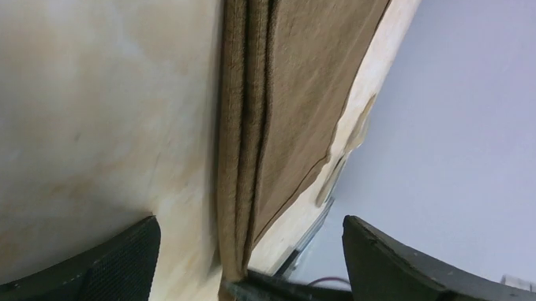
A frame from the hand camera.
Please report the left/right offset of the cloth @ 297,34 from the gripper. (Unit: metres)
Right: 0.026 m.

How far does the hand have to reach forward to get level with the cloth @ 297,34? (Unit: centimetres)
Roughly 10.5 cm.

